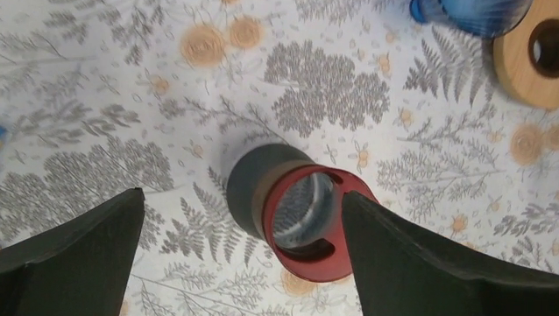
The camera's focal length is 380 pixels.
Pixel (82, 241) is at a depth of 91mm.
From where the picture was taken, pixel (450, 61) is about 402mm away.
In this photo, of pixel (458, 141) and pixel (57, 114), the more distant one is pixel (458, 141).
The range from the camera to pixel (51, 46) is 298mm.
